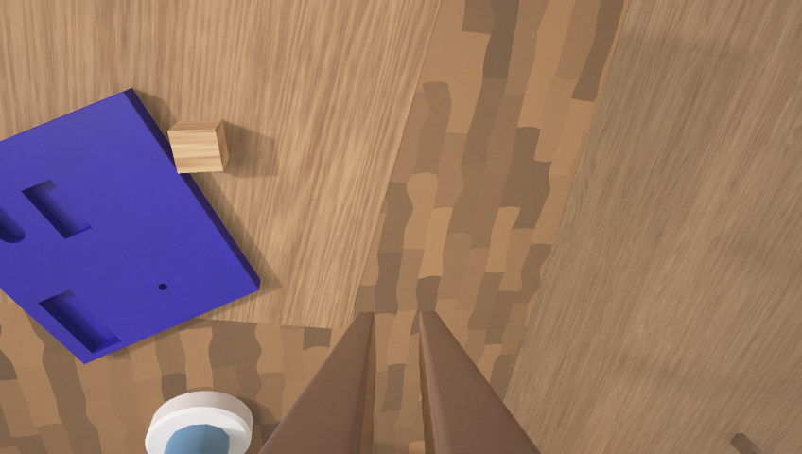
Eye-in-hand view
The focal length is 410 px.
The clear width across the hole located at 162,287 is 0.006 m.
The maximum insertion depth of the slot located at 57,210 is 0.008 m.
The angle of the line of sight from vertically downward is 30°.
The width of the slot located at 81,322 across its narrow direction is 0.024 m.
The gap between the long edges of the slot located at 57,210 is 0.019 m.
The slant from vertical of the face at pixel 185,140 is 90°.
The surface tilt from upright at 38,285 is 90°.
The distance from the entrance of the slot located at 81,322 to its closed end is 0.010 m.
